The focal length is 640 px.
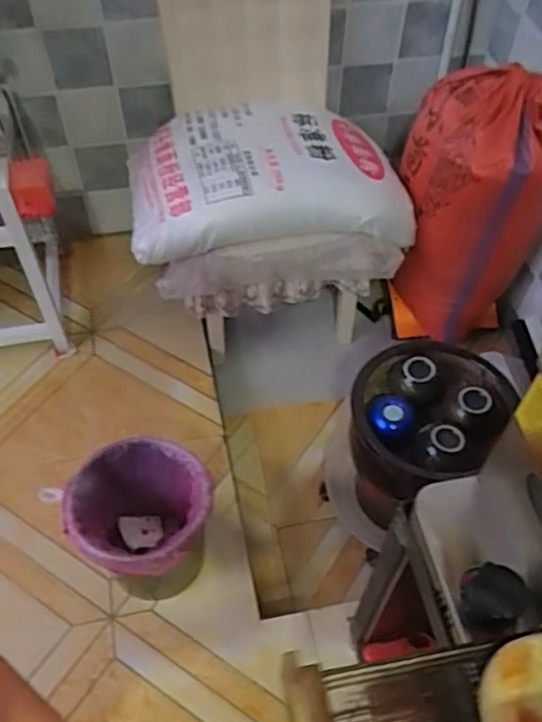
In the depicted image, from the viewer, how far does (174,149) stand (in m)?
1.480

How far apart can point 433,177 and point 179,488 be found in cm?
89.1

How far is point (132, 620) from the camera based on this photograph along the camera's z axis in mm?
1237

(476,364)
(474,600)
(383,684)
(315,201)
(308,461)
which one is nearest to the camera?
(383,684)

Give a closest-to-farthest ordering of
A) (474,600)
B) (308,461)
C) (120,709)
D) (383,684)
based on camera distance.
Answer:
1. (383,684)
2. (474,600)
3. (120,709)
4. (308,461)

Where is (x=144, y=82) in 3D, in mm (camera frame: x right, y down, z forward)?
(-317, -694, 1670)

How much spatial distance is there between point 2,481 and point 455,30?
5.429ft

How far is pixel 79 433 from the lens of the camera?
1.513 metres

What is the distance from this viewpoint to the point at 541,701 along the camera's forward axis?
1.676 ft

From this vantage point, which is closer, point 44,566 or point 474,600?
point 474,600

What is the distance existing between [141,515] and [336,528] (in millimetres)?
478

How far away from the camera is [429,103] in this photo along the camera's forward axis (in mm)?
1496

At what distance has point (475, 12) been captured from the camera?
1793mm

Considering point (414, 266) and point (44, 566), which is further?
point (414, 266)

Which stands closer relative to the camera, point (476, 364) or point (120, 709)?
point (120, 709)

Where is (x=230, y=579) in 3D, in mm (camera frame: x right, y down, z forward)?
(-86, 462, 1307)

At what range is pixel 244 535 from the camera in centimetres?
142.9

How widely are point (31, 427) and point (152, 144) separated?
74.2 cm

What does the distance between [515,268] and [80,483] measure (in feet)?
4.009

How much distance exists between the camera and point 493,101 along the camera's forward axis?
1.391 m

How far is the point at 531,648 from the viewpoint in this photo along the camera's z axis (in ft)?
1.772

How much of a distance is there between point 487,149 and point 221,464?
0.901m

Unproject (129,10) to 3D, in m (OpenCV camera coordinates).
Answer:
(-0.317, -0.783, 1.509)
